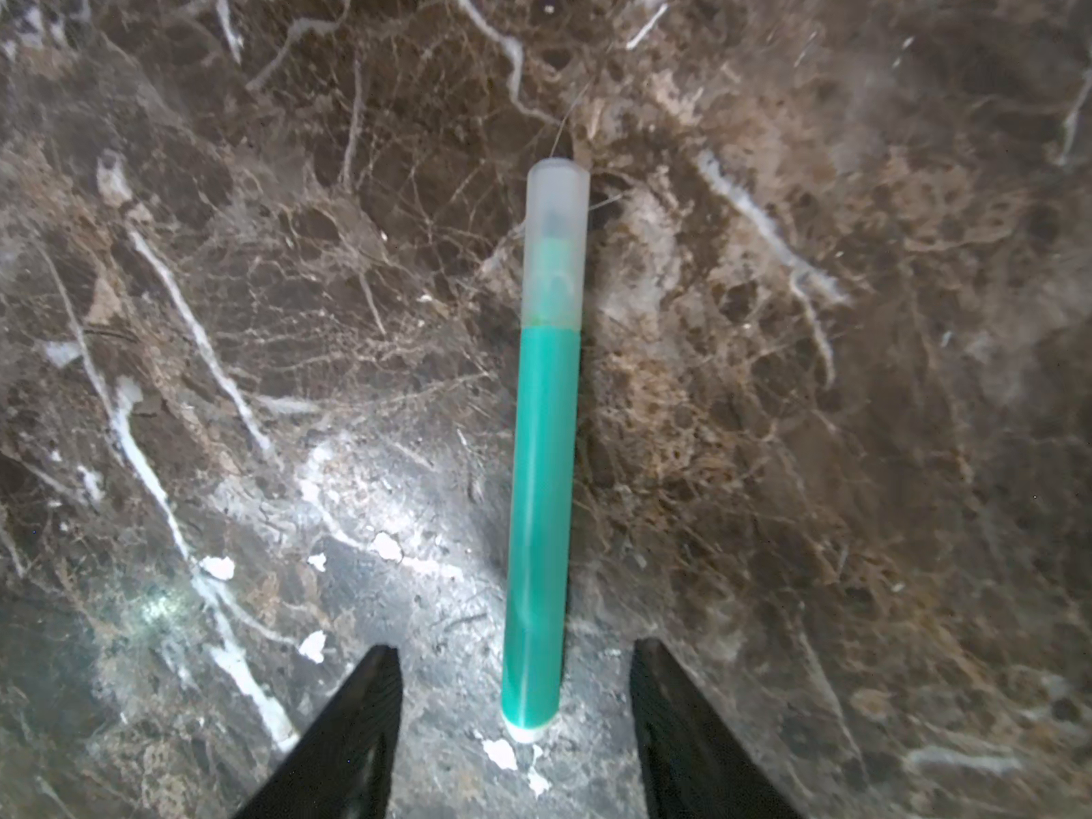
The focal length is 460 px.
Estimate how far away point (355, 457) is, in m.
0.135
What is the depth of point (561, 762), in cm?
12.8
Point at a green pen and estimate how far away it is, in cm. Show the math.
Pixel: (542, 461)
Edges: (527, 741), (559, 157)
Apparent size = √((559 - 527)² + (741 - 157)²) = 585 px
True size ≈ 13.3 cm
Depth = focal length × true size / apparent size = 460 × 13.3 / 585 = 10.5 cm
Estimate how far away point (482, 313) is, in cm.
12.6
